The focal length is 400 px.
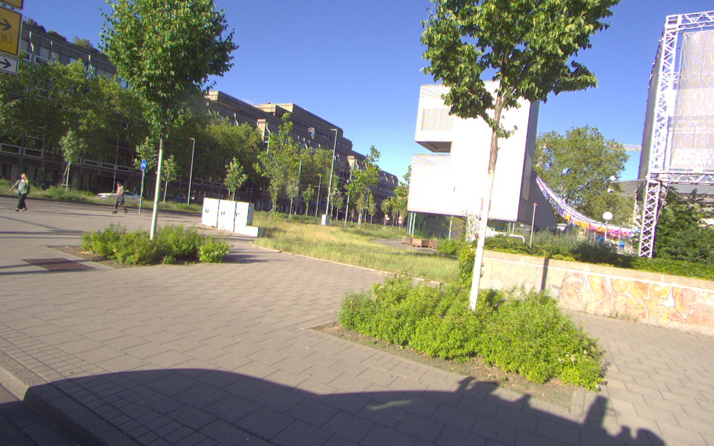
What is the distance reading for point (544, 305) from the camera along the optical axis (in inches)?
216

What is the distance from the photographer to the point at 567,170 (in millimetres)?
64784

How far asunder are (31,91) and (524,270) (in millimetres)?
69021

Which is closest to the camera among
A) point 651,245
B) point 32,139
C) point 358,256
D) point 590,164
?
point 358,256

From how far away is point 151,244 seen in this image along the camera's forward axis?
25.9 ft

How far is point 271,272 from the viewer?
329 inches

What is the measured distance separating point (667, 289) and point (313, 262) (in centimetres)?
765

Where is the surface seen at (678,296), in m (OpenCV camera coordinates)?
(5.80, 1.28, 7.02)

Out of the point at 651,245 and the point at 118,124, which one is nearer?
the point at 651,245

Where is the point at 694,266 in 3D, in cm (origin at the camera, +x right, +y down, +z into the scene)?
(966, 119, 1114)

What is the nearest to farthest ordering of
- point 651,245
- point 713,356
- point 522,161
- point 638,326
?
point 713,356 → point 638,326 → point 651,245 → point 522,161

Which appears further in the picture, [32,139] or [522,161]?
[32,139]

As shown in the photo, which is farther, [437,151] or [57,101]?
[57,101]

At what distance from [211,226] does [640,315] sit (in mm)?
17985

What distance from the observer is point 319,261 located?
1093cm

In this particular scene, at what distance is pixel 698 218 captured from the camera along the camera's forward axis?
43.4 feet

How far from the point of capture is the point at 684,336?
6.64 meters

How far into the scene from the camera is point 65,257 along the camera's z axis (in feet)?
25.5

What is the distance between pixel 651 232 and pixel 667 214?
74.4 inches

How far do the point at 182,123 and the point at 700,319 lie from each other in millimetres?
10827

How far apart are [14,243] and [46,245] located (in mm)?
541

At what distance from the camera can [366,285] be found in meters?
8.07

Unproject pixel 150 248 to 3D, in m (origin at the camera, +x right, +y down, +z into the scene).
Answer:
(-4.00, 0.47, 7.93)
